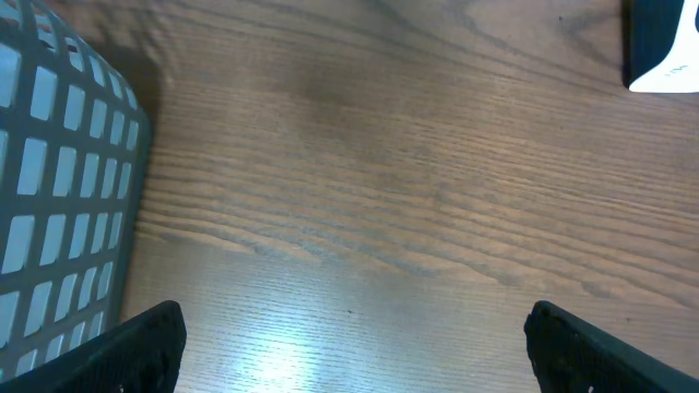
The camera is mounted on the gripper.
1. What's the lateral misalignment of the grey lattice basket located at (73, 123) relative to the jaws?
Roughly 149 millimeters left.
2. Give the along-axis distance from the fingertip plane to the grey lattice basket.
Estimated 115 millimeters.
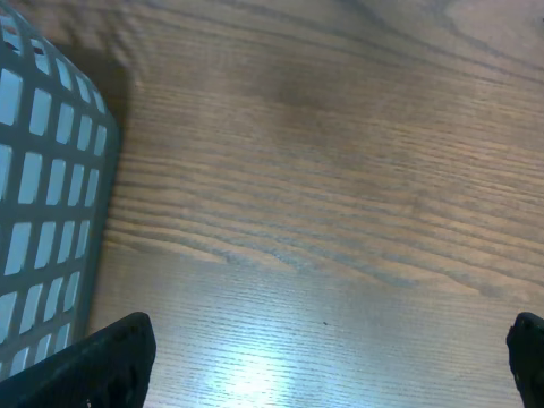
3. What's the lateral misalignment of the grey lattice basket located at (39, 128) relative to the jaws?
Roughly 149 millimeters left.
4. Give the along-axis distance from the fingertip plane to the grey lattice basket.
Estimated 115 millimeters.
